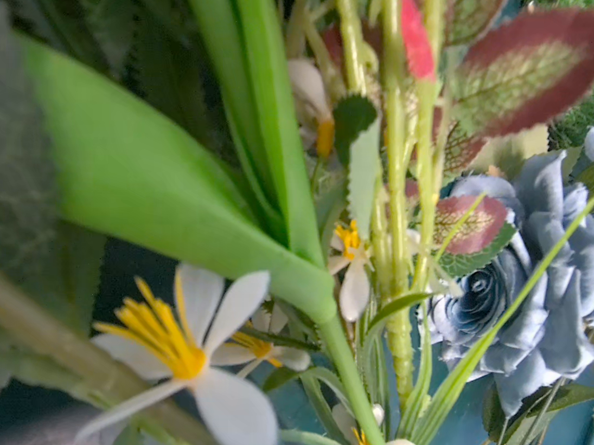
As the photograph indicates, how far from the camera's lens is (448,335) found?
0.533 feet

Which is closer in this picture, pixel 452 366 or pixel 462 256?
pixel 462 256

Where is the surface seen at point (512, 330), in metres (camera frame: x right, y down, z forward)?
(0.082, 0.040, 0.146)

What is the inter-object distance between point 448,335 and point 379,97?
4.78 inches

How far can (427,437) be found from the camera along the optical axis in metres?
0.124

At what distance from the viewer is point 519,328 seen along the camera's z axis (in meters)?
0.143

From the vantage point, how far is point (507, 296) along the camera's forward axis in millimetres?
147

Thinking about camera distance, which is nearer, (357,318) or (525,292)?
(357,318)

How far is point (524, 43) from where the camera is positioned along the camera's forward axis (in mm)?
75

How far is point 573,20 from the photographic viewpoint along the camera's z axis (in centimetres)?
7.2

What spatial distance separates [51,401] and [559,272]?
0.168m

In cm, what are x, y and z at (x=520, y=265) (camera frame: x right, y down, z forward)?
(8.5, 1.7, 14.8)

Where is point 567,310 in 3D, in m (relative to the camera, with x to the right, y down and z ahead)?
(0.098, 0.031, 0.142)

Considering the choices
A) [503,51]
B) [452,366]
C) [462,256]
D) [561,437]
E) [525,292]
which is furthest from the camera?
[561,437]

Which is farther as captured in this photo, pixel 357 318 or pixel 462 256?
pixel 462 256

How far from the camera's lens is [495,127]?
0.079 metres

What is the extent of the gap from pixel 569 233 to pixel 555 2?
101 mm

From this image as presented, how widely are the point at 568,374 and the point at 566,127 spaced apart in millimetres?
126

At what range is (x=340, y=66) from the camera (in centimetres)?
7.3

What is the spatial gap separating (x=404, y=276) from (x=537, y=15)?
5.2 cm

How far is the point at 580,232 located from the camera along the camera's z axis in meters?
0.145

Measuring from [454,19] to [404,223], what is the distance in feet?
0.121

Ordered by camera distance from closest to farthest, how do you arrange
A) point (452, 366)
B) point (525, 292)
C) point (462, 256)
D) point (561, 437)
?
point (462, 256), point (525, 292), point (452, 366), point (561, 437)
